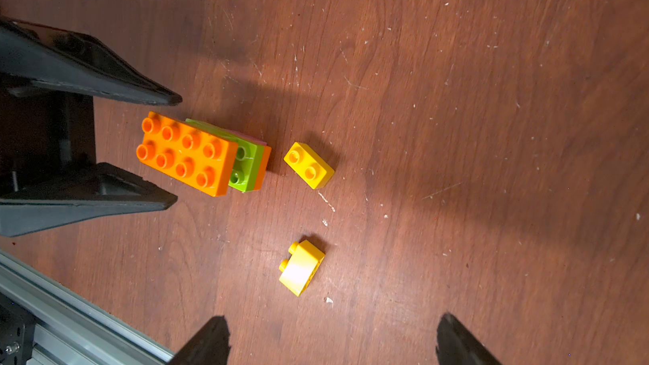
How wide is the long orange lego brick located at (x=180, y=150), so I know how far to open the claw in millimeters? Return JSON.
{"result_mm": 32}
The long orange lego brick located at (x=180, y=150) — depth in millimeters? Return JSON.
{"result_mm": 168}
